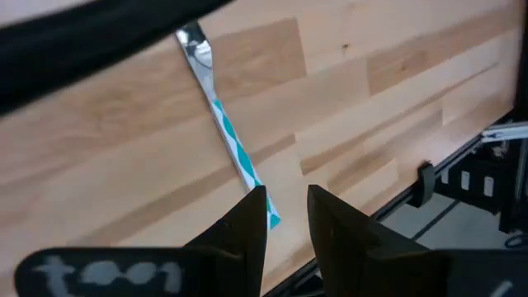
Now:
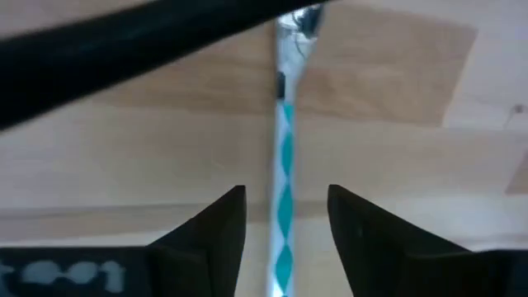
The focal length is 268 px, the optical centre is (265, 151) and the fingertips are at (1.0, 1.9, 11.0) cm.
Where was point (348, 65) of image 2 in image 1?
[237, 66]
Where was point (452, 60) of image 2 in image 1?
[292, 38]
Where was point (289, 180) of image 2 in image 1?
[238, 141]
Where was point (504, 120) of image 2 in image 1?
[341, 55]
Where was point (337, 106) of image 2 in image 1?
[244, 90]
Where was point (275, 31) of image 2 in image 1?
[189, 65]
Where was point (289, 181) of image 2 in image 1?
[237, 141]
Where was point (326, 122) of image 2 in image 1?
[241, 101]
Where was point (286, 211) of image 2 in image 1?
[245, 160]
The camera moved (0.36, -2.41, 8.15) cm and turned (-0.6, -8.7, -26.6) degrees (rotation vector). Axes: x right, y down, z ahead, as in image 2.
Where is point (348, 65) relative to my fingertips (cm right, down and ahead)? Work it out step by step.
Same point in image 1: (237, 66)
Lens distortion: small
Without the rotation = (237, 66) rotated by (0.6, 8.7, 26.6) degrees = (318, 68)
Disparity in x = 318 − 348 = -30 px
Pixels from centre = 318 − 265 = 53 px
Depth = (focal length × move right − pixels from centre × move ahead) ÷ disparity = (268 × 0.36 − 53 × 8.15) ÷ (-30) = (96.48 − 431.95) ÷ (-30) = -335.47 ÷ (-30) = 11.2 cm
Right of the camera = (x − centre x) × depth ÷ focal length = (348 − 265) × 11.2 ÷ 268 = 3.5 cm
Down from the camera = (y − centre y) × depth ÷ focal length = (65 − 151) × 11.2 ÷ 268 = -3.6 cm
Offset = (right, down, depth) − fingertips = (3.5, -3.6, 11.2) − (1.0, 1.9, 11.0) = (2.5, -5.5, 0.2) cm
Would the fingertips close on that exact spot? no
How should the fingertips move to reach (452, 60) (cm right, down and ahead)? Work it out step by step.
Same point in image 1: (292, 38)
Lens distortion: small
Without the rotation = (292, 38) rotated by (0.6, 8.7, 26.6) degrees = (384, 65)
Disparity in x = 384 − 452 = -68 px
Pixels from centre = 384 − 265 = 119 px
Depth = (focal length × move right − pixels from centre × move ahead) ÷ disparity = (268 × 0.36 − 119 × 8.15) ÷ (-68) = (96.48 − 969.85) ÷ (-68) = -873.37 ÷ (-68) = 12.8 cm
Right of the camera = (x − centre x) × depth ÷ focal length = (452 − 265) × 12.8 ÷ 268 = 8.9 cm
Down from the camera = (y − centre y) × depth ÷ focal length = (60 − 151) × 12.8 ÷ 268 = -4.3 cm
Offset = (right, down, depth) − fingertips = (8.9, -4.3, 12.8) − (1.0, 1.9, 11.0) = (7.9, -6.2, 1.8) cm
Would the fingertips close on that exact spot? no
